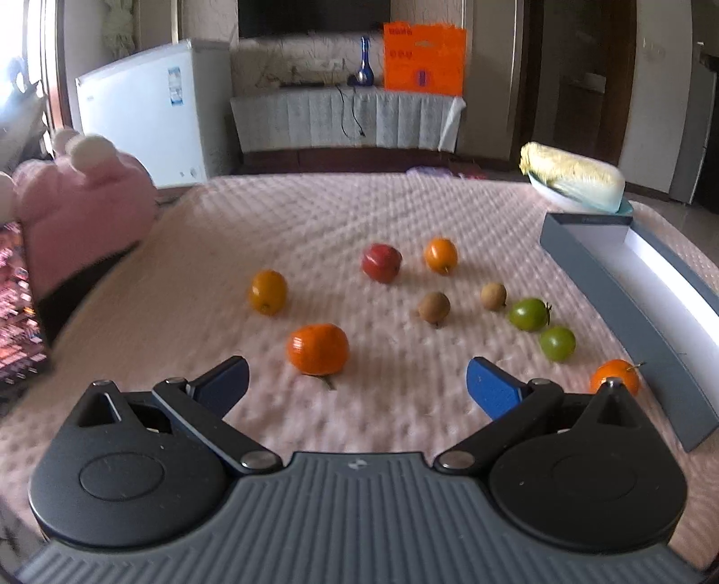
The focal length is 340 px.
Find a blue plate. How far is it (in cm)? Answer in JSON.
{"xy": [551, 196], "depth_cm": 44.0}
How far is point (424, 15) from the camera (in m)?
1.544
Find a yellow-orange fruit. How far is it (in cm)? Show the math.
Position in the image: (268, 292)
Edges: (250, 288), (287, 296)
Apparent size = sqrt((287 - 250)**2 + (296 - 288)**2) = 38 px
Actual size ~ 3.1 cm
Depth = focal length * actual size / apparent size = 340 * 3.1 / 38 = 27.7 cm
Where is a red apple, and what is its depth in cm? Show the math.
Position in the image: (381, 263)
Edges: (362, 258), (400, 268)
Apparent size = sqrt((400 - 362)**2 + (268 - 258)**2) = 39 px
Actual size ~ 3.4 cm
Depth = focal length * actual size / apparent size = 340 * 3.4 / 39 = 29.6 cm
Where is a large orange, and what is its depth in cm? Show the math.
Position in the image: (318, 349)
Edges: (286, 350), (349, 350)
Apparent size = 349 - 286 = 63 px
Actual size ~ 4.1 cm
Depth = focal length * actual size / apparent size = 340 * 4.1 / 63 = 22.1 cm
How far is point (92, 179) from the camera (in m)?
0.267
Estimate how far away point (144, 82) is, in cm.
121.6
